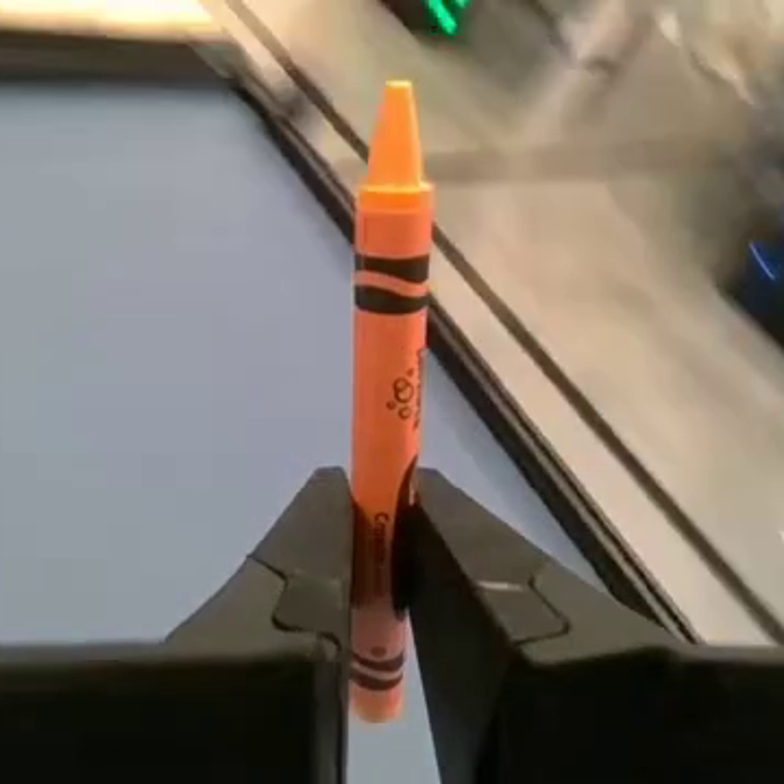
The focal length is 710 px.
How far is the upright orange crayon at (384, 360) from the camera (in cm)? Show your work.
Actual size ≈ 8.6 cm
Edges: (364, 719), (401, 82)
Size in pixels = √((401 - 364)² + (719 - 82)²) = 638 px
Depth = focal length · actual size / size in pixels = 710 · 8.6 / 638 = 9.6 cm
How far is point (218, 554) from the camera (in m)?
0.36
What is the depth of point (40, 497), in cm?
34.9
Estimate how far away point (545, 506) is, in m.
0.45
